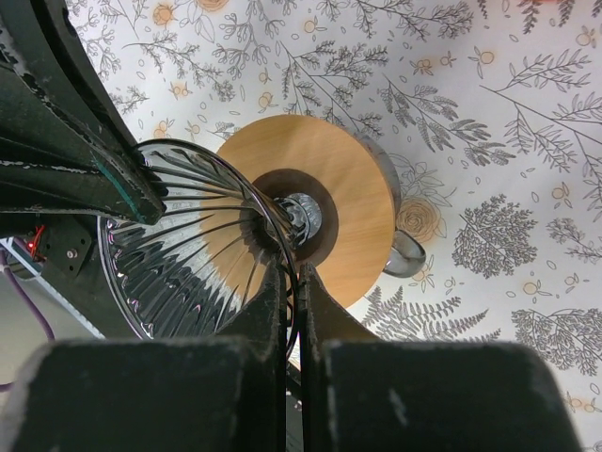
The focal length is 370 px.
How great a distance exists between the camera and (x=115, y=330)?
42.0 centimetres

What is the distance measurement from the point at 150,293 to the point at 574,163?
28.3 cm

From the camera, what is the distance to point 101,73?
369 millimetres

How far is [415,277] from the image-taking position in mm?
302

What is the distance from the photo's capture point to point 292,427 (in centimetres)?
9.3

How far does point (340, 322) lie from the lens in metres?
0.086

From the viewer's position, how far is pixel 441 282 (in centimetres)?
29.6

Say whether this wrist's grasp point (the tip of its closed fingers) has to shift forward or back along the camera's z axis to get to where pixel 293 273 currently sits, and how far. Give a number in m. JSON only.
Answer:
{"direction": "back", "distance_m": 0.021}

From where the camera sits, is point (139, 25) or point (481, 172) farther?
point (139, 25)

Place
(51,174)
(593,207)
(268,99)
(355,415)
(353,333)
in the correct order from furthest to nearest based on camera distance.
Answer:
(268,99)
(593,207)
(51,174)
(353,333)
(355,415)

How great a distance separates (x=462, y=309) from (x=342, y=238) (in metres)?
0.152

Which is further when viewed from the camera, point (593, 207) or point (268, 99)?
point (268, 99)

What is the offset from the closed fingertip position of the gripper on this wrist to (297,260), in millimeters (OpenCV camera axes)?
(1, 2, 67)

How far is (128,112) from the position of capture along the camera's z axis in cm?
36.7

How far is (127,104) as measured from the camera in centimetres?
36.5

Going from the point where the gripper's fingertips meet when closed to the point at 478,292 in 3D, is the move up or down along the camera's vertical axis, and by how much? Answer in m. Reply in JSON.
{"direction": "down", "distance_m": 0.033}

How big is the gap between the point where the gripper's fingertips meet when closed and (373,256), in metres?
0.066

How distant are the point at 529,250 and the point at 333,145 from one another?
0.179 meters

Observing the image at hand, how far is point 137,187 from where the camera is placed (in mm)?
152

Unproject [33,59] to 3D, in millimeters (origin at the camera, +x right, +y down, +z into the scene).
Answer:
(-74, -47, 102)

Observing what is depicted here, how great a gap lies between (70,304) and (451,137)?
454 mm

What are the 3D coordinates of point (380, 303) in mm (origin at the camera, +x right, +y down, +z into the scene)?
(69, 65, 316)

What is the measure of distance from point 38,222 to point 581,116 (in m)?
0.521

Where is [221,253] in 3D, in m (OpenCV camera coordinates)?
(-0.042, 0.014, 0.199)

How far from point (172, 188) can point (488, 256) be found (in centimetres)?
23.5

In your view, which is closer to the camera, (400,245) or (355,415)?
(355,415)

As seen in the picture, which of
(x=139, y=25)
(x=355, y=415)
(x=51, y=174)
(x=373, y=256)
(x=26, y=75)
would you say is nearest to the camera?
(x=355, y=415)
